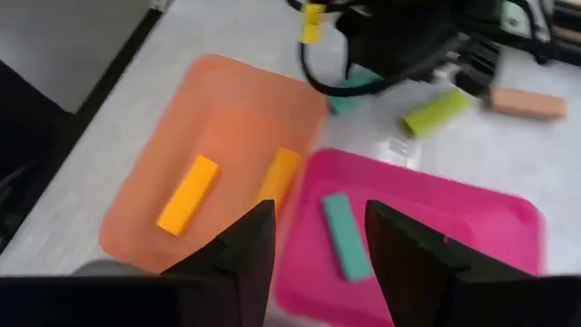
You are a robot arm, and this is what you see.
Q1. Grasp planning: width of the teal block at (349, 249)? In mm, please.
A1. 24 mm

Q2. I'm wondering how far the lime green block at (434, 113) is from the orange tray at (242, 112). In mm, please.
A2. 210 mm

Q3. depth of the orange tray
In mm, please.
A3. 332 mm

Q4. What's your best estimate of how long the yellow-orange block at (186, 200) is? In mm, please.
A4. 77 mm

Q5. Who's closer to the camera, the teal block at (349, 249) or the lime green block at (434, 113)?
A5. the teal block

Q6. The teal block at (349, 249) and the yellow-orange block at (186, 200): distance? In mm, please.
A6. 160 mm

